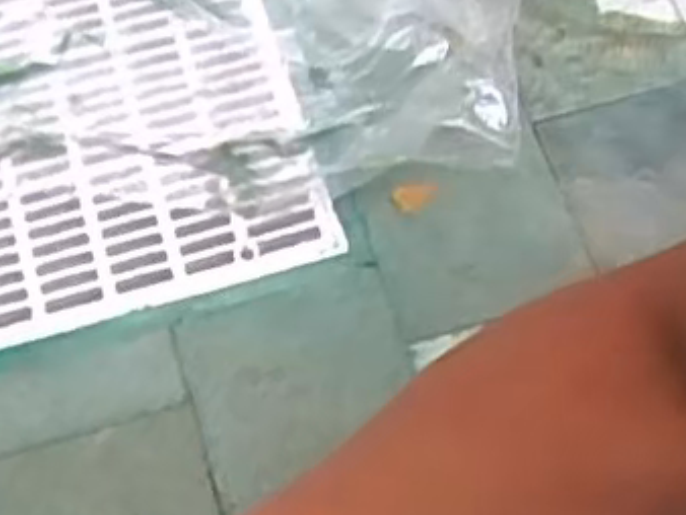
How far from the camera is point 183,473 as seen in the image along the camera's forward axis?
0.567 m

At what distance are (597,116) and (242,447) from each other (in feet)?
0.818

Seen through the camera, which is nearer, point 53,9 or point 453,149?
point 453,149

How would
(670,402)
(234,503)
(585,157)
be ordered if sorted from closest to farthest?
(670,402) < (234,503) < (585,157)

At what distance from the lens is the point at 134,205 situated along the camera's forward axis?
62.2 centimetres

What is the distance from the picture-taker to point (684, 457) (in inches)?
13.92

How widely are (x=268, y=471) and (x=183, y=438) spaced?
0.041 metres

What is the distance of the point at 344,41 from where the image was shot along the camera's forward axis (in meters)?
0.653

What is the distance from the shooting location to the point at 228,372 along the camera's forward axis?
58.3 cm

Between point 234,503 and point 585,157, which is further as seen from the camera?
point 585,157

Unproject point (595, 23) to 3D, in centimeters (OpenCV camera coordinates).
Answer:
(13.6, -12.6, 67.0)

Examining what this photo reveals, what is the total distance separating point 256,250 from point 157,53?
12.4 centimetres

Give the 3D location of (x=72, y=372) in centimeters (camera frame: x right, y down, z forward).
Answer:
(-12.5, 5.3, 58.7)

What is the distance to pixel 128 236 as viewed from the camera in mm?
616

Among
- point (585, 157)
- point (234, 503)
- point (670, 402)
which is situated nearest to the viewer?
point (670, 402)

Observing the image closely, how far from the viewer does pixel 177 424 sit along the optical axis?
0.572m

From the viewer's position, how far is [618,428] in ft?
1.158

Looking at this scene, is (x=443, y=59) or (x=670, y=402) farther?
(x=443, y=59)

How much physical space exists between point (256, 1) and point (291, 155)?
9.5cm

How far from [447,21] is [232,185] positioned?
13.8cm

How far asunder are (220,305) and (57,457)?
10.2 cm

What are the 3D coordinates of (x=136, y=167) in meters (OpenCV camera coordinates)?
(-0.103, -0.045, 0.628)

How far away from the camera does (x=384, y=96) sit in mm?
633
